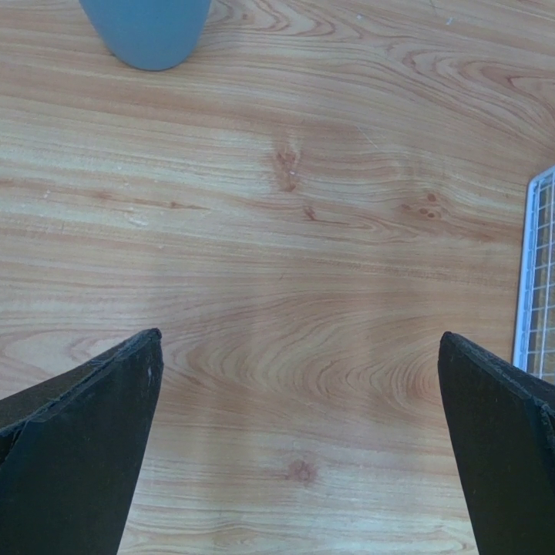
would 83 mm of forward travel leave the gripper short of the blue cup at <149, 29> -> yes
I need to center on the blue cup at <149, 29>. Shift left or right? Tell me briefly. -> Should be left.
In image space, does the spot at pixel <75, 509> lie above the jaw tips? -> No.
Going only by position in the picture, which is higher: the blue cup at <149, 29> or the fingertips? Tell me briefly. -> The blue cup at <149, 29> is higher in the picture.
